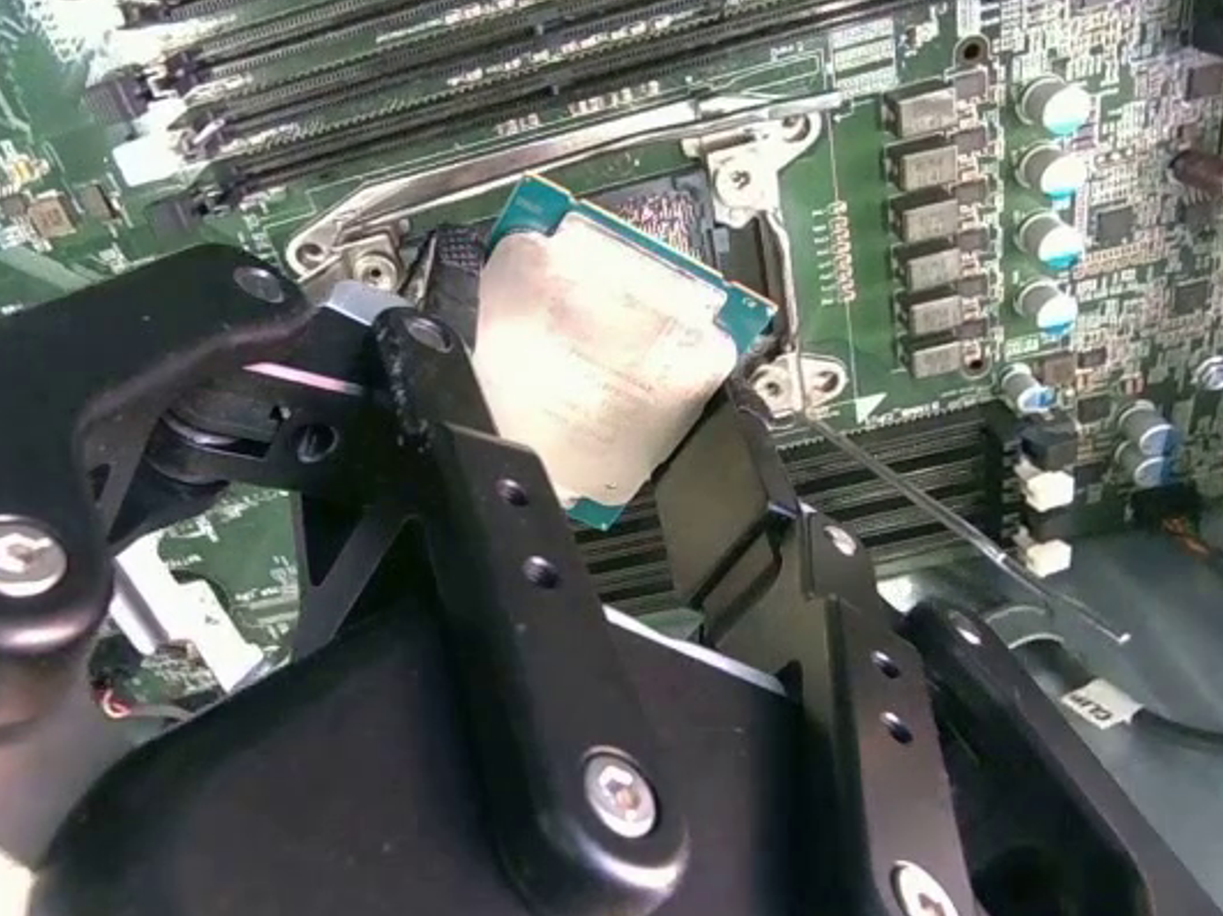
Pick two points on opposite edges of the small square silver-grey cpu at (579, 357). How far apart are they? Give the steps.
Real size ~ 4.0 cm
Opposite edges: (479, 298), (692, 423)
Size in pixels = sqrt((692 - 479)**2 + (423 - 298)**2) = 247 px
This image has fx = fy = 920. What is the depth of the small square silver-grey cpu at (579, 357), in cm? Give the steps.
Distance from the camera = focal length * real size / size in pixels = 920 * 4.0 / 247 = 14.9 cm
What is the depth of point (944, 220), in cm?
16.9
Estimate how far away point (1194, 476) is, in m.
0.211
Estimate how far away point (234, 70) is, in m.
0.156
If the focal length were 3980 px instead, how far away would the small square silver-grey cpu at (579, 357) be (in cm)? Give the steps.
Distance from the camera = focal length * real size / size in pixels = 3980 * 4.0 / 247 = 64.5 cm
